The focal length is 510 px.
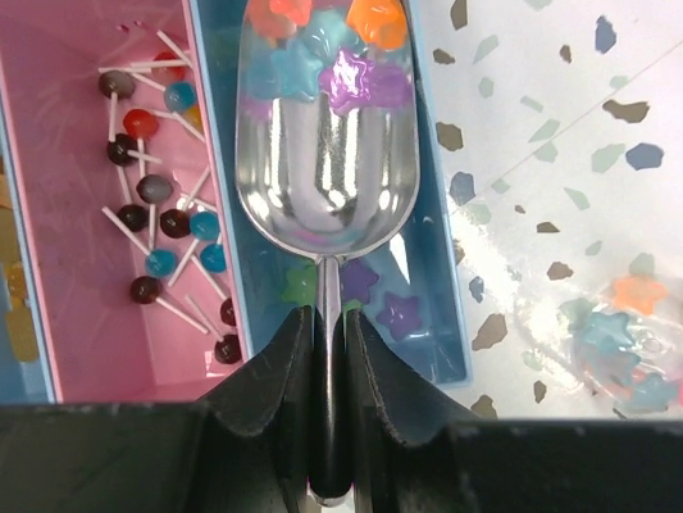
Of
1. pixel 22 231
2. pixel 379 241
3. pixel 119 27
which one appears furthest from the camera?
pixel 119 27

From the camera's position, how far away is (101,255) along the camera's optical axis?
22.0 centimetres

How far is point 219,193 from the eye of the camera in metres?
0.169

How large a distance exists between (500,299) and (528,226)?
0.118ft

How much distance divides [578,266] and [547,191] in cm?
3.7

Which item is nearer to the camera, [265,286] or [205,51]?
[205,51]

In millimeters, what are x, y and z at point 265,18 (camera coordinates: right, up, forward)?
(-25, 78, 165)

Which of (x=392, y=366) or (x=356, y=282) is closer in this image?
(x=392, y=366)

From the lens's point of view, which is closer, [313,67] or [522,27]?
[313,67]

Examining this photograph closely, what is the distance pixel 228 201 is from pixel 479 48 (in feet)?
0.462

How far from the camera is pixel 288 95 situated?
160mm

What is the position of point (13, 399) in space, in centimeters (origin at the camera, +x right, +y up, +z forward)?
(-16.9, -7.4, 25.4)

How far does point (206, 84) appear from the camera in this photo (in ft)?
0.548

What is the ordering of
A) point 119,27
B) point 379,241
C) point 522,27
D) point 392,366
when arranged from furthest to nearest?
point 522,27, point 119,27, point 379,241, point 392,366

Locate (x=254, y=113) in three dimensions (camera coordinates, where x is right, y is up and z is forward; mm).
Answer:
(-27, 45, 158)

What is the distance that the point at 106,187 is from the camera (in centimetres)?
23.0

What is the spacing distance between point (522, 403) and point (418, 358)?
0.055m

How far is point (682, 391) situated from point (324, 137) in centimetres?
19.8

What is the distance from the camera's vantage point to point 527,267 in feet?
0.762

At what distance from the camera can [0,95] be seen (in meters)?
0.177

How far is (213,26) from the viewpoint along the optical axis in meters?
0.177

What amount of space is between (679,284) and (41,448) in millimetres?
259

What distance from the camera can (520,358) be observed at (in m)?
0.234
